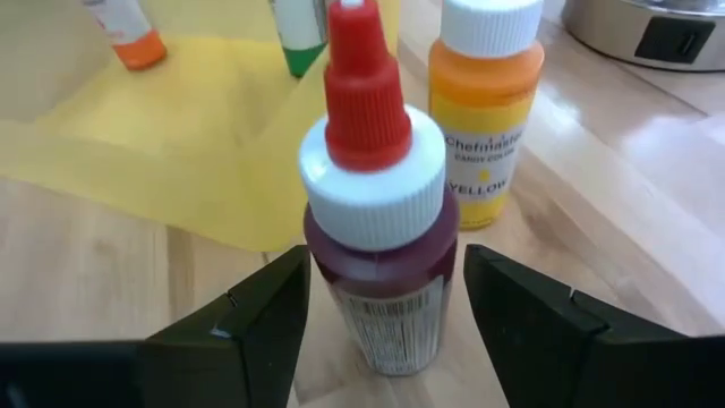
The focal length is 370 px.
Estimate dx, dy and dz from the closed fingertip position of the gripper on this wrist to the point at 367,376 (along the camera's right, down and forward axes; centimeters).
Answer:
(-0.8, 4.4, 2.3)

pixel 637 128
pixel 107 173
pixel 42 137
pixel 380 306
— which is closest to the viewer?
pixel 380 306

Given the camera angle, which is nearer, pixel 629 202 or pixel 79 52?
pixel 629 202

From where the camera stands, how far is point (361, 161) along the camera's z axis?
6.1cm

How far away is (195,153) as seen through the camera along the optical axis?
0.221m

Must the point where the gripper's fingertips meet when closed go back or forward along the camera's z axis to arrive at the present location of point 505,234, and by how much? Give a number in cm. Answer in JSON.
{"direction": "forward", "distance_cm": 5.1}

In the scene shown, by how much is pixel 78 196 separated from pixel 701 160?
326 millimetres

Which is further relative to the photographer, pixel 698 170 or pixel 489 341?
pixel 698 170

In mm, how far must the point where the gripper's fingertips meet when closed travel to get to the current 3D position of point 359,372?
51

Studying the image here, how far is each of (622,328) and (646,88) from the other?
0.671 feet

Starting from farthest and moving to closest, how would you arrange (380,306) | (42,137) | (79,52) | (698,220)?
(79,52)
(42,137)
(698,220)
(380,306)

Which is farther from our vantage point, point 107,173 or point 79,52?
point 79,52

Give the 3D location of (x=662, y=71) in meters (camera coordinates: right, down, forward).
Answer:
(0.176, -0.076, 0.213)

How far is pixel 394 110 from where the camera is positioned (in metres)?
0.058

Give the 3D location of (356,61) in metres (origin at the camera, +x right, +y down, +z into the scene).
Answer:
(-0.001, -0.020, 0.052)

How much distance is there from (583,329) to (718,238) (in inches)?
5.33

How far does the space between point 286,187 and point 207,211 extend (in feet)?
0.137

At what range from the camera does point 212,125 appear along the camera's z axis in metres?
0.236

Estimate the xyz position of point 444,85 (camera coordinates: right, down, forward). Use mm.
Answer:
(26, -36, 113)

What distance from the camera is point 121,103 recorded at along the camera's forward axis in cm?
26.6

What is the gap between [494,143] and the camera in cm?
12.3

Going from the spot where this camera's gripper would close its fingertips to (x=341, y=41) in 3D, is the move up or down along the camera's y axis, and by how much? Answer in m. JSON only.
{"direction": "up", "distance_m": 0.041}

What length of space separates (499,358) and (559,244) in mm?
83

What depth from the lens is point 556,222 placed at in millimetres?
161

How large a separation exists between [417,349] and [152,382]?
84 millimetres

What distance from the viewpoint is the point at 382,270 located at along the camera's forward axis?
0.072 metres

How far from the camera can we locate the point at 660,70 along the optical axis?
213 millimetres
